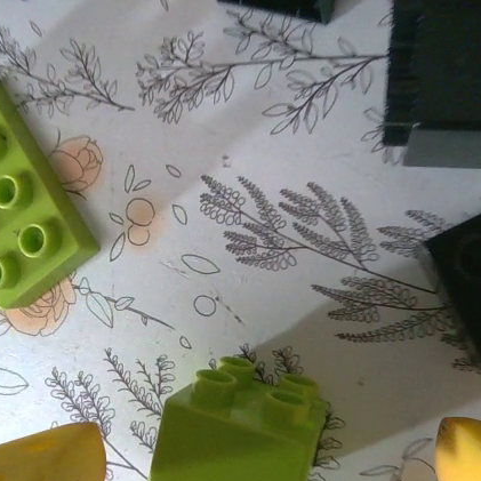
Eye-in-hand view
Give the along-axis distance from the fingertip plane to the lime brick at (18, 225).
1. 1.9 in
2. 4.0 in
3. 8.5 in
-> 1
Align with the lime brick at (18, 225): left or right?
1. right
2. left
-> 2
